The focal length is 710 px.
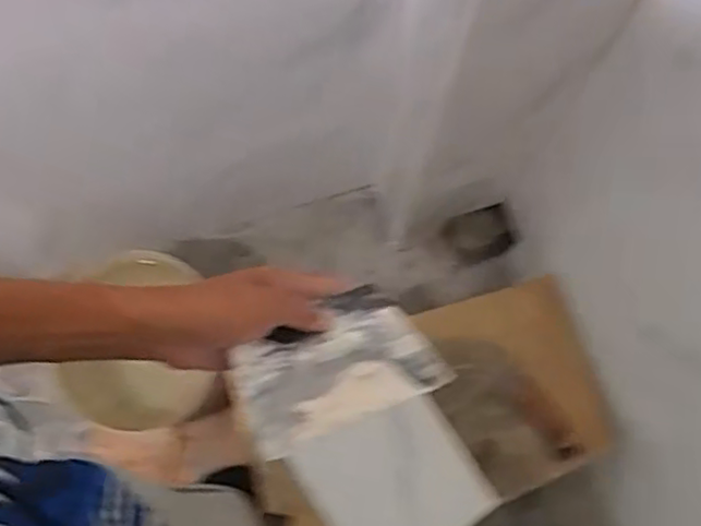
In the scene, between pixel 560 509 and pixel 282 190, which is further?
pixel 560 509

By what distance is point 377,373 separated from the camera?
48.9cm

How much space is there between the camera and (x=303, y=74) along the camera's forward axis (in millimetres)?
989

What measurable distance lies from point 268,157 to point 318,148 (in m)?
0.082

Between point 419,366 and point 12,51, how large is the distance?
46.7 centimetres

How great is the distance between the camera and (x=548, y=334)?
46.44 inches

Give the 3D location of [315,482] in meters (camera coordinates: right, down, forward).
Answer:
(-0.059, 0.372, 1.198)

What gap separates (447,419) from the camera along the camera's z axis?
115.8 cm

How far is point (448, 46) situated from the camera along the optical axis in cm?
89.9

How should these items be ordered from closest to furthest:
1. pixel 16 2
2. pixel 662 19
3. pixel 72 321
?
pixel 72 321 → pixel 16 2 → pixel 662 19

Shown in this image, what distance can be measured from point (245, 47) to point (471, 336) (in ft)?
2.065

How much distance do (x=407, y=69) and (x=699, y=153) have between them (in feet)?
1.246

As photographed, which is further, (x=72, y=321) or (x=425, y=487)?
(x=425, y=487)

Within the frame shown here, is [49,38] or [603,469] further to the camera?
[603,469]

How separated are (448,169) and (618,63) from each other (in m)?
0.381

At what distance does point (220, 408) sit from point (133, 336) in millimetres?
898

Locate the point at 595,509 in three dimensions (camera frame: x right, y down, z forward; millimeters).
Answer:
(489, 490, 1405)

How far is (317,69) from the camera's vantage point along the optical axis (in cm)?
98.0

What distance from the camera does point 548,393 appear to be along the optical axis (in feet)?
3.921

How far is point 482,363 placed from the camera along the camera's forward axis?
1181 mm

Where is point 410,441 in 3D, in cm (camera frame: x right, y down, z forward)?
(10.0, 29.7, 117.8)

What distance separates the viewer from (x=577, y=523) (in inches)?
54.88

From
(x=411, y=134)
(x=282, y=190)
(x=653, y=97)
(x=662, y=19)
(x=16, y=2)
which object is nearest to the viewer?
(x=16, y=2)
